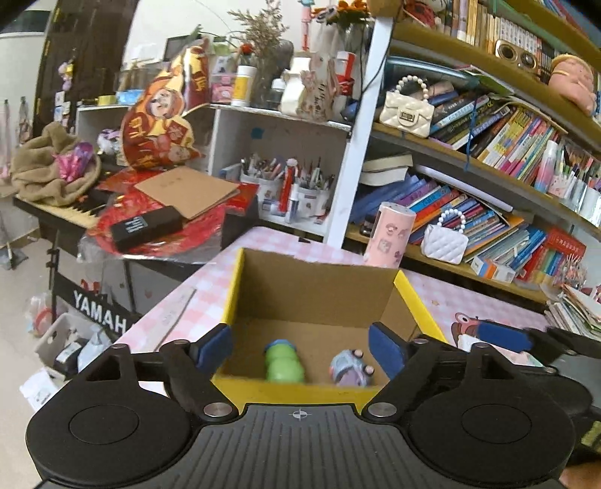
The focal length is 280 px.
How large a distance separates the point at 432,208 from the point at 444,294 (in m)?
0.24

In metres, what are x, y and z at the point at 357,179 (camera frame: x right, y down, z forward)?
(0.136, -0.196, 0.658)

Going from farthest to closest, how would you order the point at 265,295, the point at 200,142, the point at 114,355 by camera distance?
the point at 200,142 > the point at 265,295 > the point at 114,355

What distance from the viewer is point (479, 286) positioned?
2.314 feet

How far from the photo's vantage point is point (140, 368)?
0.265 feet

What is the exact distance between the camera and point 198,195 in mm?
681

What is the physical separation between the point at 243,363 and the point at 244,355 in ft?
0.05

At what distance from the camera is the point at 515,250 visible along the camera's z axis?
69.1 cm

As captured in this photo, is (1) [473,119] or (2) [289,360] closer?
(2) [289,360]

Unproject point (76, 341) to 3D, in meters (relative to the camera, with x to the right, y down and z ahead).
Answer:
(-1.030, 0.371, 0.934)

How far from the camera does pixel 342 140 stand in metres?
0.91

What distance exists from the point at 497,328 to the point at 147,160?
922 mm

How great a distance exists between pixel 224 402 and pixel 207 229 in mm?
573

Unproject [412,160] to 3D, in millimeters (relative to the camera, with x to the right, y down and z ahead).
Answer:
(299, -270, 684)

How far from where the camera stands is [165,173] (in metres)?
0.75

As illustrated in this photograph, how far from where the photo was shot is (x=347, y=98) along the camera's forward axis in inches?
26.96

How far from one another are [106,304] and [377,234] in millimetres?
959

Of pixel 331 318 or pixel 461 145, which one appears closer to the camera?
pixel 331 318

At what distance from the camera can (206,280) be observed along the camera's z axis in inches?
19.31

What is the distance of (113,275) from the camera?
110.0cm

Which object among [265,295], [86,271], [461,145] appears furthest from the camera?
[86,271]

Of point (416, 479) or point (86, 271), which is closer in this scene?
point (416, 479)

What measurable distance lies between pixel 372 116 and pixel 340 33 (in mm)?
405
